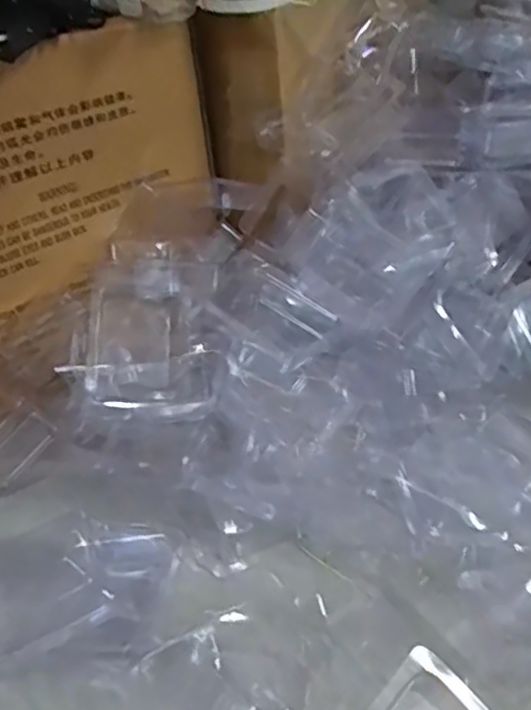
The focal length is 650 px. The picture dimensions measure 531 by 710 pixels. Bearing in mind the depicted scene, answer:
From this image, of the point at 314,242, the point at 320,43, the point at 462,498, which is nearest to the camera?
the point at 462,498

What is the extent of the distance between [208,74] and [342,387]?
28.5 cm

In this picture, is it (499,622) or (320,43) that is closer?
(499,622)

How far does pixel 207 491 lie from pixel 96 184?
26.0 centimetres

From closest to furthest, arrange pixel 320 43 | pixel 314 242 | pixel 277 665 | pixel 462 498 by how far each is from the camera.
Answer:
pixel 277 665, pixel 462 498, pixel 314 242, pixel 320 43

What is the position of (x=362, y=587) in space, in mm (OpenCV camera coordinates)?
(58, 139, 396)

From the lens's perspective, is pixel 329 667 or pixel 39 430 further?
pixel 39 430

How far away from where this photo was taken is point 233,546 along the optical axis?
42.8 cm

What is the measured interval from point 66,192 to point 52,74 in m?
0.09

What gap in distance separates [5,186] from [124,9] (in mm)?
152

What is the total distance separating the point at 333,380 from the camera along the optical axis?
0.45 meters

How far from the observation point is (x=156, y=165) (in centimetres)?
53.7

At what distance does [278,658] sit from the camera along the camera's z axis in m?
0.36

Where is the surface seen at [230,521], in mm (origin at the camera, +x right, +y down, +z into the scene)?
(-24, 110, 435)

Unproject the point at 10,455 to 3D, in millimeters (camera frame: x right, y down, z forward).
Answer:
(-171, 67, 436)

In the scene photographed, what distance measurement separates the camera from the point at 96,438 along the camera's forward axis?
458mm

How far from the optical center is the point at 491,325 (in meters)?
0.50

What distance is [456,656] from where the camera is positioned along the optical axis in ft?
1.19

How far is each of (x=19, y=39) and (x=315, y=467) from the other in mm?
348

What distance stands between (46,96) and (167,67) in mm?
100

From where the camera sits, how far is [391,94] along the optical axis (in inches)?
18.04

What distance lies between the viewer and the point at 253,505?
439mm

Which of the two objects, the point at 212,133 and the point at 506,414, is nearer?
the point at 506,414
